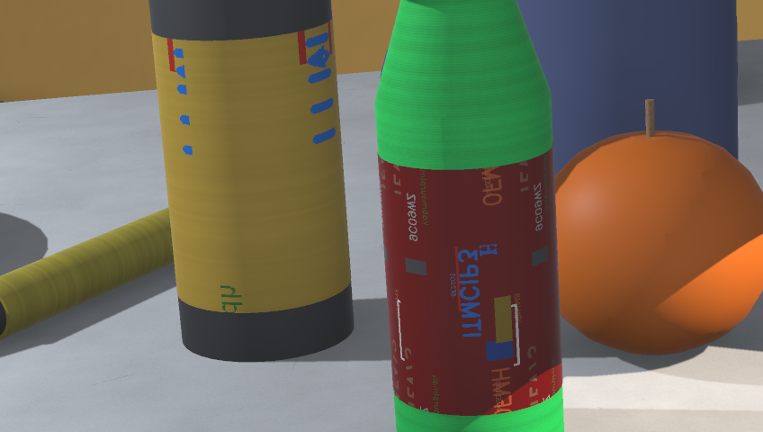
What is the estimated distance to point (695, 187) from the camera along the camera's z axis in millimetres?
496

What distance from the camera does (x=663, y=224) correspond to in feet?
1.61

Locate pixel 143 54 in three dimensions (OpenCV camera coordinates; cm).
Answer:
(-47.7, -32.3, 375.3)

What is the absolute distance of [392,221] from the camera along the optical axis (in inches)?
17.65

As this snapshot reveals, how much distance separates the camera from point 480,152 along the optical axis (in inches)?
17.04

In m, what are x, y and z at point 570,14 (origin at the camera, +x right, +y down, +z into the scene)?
(0.057, -0.061, 0.567)

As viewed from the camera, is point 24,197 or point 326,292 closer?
point 326,292

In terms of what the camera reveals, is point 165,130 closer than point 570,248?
No

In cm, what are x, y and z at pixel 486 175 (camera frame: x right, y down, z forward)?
(2.4, -0.9, 43.4)

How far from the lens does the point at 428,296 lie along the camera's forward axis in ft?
1.46

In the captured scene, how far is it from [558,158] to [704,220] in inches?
3.74

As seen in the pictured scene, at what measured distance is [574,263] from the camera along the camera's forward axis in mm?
502

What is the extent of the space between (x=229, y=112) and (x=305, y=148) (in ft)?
0.08

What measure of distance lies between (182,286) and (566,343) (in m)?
0.11

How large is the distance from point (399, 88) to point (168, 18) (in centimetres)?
10.6

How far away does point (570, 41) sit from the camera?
0.57 meters

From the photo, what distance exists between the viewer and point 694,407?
486 millimetres

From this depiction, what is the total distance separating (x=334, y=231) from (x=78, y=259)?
3.81 inches

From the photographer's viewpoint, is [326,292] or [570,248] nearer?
[570,248]

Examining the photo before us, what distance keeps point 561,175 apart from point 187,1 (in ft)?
0.37

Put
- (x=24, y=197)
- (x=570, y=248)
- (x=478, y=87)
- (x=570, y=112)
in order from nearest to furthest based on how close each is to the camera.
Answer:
(x=478, y=87) → (x=570, y=248) → (x=570, y=112) → (x=24, y=197)

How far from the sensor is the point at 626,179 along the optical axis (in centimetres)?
49.9

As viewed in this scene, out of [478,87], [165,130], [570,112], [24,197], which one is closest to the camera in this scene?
[478,87]
